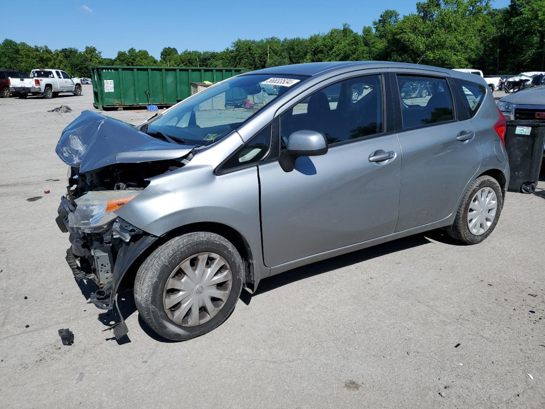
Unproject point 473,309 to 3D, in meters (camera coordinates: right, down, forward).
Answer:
(1.62, 0.84, 3.72)

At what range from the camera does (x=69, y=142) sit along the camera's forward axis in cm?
377

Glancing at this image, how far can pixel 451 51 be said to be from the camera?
5469cm

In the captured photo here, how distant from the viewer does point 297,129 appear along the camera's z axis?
359 centimetres

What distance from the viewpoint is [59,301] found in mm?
3840

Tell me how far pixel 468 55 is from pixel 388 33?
12.7m

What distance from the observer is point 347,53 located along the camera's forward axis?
6775 cm

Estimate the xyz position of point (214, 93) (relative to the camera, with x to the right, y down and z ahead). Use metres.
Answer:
(-0.56, -1.07, 4.47)

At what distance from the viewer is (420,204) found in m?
4.29

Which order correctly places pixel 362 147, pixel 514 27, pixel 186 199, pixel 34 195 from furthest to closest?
pixel 514 27, pixel 34 195, pixel 362 147, pixel 186 199

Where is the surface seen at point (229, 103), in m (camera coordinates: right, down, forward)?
(-0.38, -0.90, 4.13)

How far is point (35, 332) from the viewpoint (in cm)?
340

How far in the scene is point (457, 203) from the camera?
15.2 ft

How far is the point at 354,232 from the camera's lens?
394 cm

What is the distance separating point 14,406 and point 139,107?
2445 cm

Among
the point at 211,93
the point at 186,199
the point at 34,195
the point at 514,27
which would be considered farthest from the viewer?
the point at 514,27

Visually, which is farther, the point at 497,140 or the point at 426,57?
the point at 426,57

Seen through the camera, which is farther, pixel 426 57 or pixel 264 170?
pixel 426 57

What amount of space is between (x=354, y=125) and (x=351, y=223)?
2.72ft

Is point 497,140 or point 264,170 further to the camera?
point 497,140

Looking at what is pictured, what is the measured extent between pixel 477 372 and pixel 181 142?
267cm

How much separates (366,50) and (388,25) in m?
4.37

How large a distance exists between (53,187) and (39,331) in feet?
15.2
